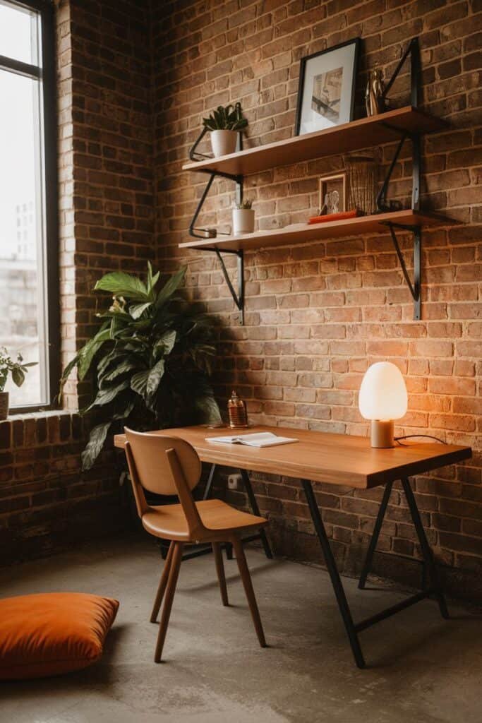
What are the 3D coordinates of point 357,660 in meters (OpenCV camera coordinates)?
(0.41, 1.06, 2.42)

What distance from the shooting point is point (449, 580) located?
3.01 m

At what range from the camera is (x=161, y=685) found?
2.32 meters

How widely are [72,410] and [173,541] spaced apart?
158 centimetres

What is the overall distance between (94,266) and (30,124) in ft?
2.95

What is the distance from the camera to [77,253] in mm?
3984

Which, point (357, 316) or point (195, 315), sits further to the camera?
point (195, 315)

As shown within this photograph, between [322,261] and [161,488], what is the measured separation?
154 centimetres

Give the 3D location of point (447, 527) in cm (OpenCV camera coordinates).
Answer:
(91, 73, 302)

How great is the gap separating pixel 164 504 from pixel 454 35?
273 centimetres

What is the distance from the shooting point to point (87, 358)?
3.71 meters

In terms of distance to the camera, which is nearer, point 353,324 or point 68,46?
point 353,324

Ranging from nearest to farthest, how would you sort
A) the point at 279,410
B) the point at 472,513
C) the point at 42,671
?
the point at 42,671, the point at 472,513, the point at 279,410

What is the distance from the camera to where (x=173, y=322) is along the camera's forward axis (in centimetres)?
385

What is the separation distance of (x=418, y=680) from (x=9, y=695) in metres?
1.38

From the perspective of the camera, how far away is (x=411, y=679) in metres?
2.33

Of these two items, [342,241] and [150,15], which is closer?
[342,241]

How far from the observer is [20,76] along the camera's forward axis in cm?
395

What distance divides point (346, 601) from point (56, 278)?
98.7 inches

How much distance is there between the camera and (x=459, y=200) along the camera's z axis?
9.61 feet

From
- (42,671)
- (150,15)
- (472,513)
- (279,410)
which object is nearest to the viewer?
(42,671)

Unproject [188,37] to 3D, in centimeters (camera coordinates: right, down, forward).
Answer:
(-32, -195, 413)

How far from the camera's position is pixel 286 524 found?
12.1 ft
